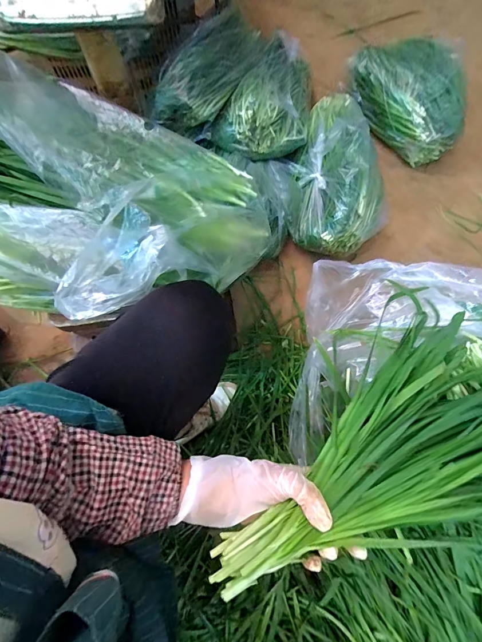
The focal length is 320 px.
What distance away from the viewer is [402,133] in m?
0.905

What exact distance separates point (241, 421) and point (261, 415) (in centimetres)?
4.3

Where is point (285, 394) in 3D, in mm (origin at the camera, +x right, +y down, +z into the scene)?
(98, 160, 693)

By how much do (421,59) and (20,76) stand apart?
96.4 centimetres

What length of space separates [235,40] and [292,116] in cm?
27.5

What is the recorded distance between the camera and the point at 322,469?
331 millimetres

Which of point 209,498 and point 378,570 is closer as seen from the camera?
point 209,498

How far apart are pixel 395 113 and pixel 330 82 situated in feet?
1.240

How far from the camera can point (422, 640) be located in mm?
452

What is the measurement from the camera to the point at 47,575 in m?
0.225

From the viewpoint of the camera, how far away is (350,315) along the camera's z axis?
23.04 inches

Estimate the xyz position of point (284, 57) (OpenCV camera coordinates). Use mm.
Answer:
(133, -803, 972)

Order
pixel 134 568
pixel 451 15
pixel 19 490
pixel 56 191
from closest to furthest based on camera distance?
pixel 19 490 → pixel 134 568 → pixel 56 191 → pixel 451 15

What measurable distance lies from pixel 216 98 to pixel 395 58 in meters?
0.512

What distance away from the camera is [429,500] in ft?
1.030

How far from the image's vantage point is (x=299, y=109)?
919 millimetres

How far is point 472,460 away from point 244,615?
408mm

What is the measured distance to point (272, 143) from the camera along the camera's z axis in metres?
0.846

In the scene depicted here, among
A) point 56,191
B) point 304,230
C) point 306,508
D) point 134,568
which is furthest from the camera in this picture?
point 304,230

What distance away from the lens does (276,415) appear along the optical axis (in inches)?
26.50

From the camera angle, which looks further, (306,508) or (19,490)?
(306,508)

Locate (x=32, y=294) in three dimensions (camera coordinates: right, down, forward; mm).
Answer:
(-349, -44, 535)

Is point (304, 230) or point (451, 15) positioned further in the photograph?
point (451, 15)
